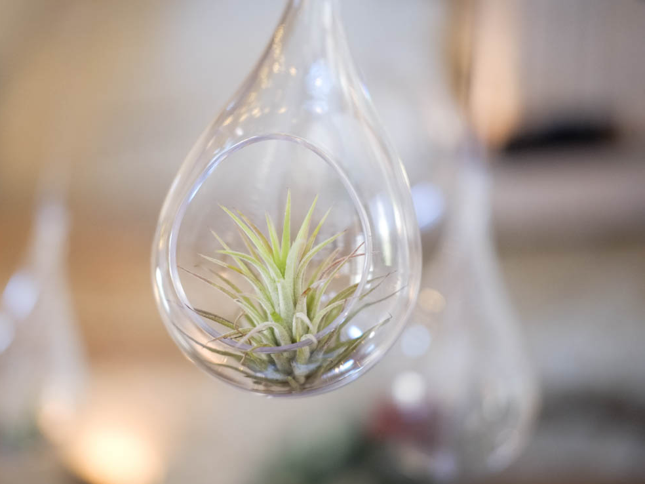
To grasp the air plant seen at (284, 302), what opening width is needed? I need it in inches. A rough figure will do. Best guess: 2 inches.
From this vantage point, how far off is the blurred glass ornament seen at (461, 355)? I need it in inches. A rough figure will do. Maybe 18 inches.
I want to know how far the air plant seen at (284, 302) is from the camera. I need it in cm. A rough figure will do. Roughly 30 centimeters.
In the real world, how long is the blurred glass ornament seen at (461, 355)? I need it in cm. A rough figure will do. Probably 15 centimeters.
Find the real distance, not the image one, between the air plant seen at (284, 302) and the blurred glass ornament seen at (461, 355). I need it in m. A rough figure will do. Just about 0.18 meters.
